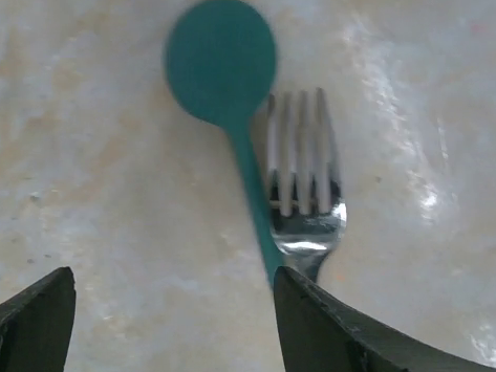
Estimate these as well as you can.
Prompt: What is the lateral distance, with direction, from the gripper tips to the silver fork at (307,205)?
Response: 54 mm right

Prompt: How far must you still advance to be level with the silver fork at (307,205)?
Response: around 41 mm

